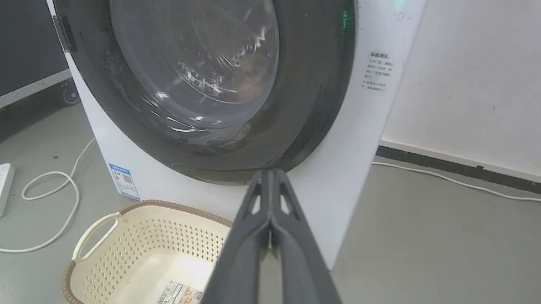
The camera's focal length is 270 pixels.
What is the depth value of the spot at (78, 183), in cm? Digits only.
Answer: 82.0
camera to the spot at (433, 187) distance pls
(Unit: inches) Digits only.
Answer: 34.7
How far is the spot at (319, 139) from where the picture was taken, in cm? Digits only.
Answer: 36.2
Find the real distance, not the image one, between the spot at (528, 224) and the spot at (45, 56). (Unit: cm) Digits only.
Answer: 176.6
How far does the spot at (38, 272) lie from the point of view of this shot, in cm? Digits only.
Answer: 58.0
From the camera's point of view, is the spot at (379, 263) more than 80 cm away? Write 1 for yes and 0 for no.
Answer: 0
